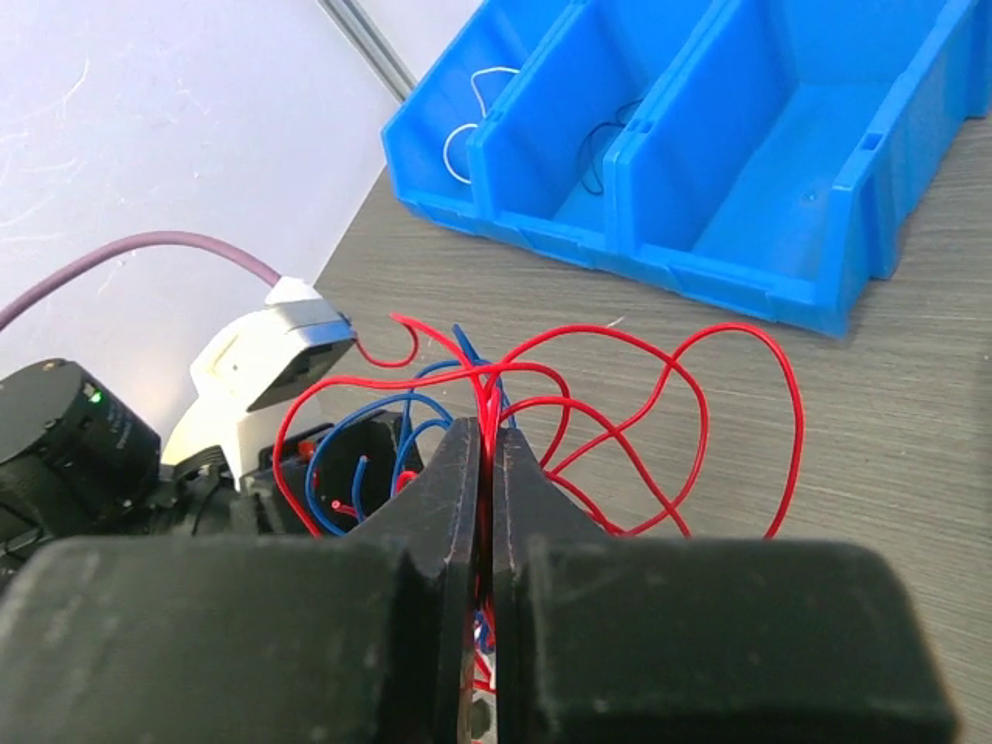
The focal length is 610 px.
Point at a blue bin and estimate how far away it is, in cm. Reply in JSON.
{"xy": [729, 154], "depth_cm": 46.0}
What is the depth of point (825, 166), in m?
0.442
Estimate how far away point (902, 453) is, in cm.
32.9
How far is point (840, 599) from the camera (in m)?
0.033
